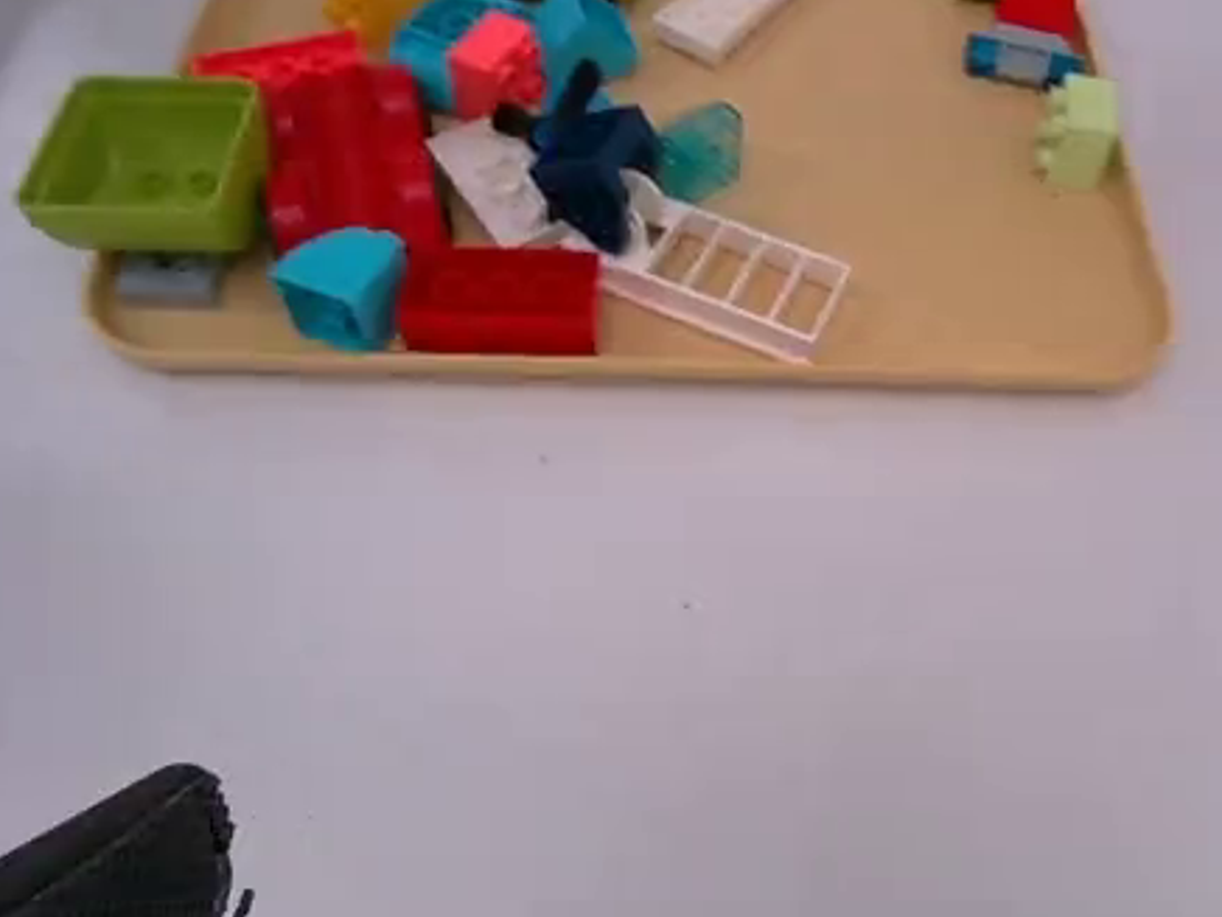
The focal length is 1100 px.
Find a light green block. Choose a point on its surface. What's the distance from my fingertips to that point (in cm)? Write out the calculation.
Where the fingertips would meet: pixel (759, 823), depth: about 9.5 cm
Light green block: pixel (1074, 138), depth: about 42.1 cm
Ahead = object depth - fingertip depth = 42.1 - 9.5 = 32.6 cm
Right of the fingertips: about 12.3 cm
Down from the fingertips: about -14.3 cm
Straight-line distance = sqrt(ahead^2 + right^2 + down^2) = sqrt(32.6^2 + 12.3^2 + (-14.3)^2) = 37.7 cm
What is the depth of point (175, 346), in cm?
36.8
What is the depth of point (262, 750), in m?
0.300
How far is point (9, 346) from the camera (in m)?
0.368
